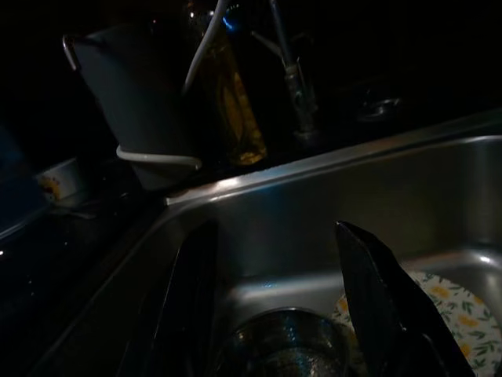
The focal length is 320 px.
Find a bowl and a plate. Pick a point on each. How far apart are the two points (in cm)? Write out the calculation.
Bowl: pixel (285, 342), depth ≈ 39.0 cm
Plate: pixel (462, 313), depth ≈ 37.7 cm
Difference in the image plane ≈ 21.4 cm
Depth difference = 39.0 − 37.7 = 1.3 cm
Straight-line distance = √(difference in the image plane² + depth difference²) = √(21.4² + 1.3²) = 21.4 cm
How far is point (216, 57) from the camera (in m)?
0.424
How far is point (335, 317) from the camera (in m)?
0.432
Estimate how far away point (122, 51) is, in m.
0.430
